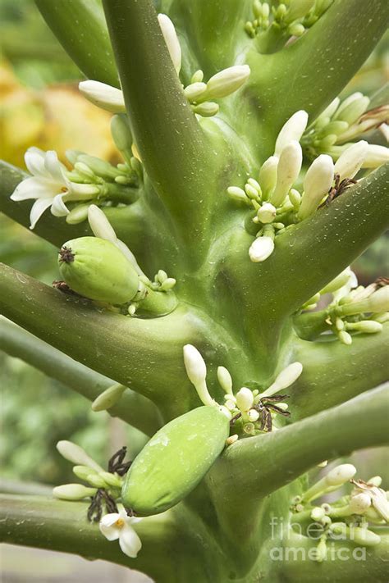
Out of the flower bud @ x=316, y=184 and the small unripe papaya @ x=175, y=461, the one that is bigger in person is the small unripe papaya.
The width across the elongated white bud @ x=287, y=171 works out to 1 centimetre.
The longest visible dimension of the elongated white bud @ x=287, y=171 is 3 centimetres.
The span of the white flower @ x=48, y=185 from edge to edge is 4 centimetres.
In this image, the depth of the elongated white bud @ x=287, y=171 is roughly 59 centimetres.
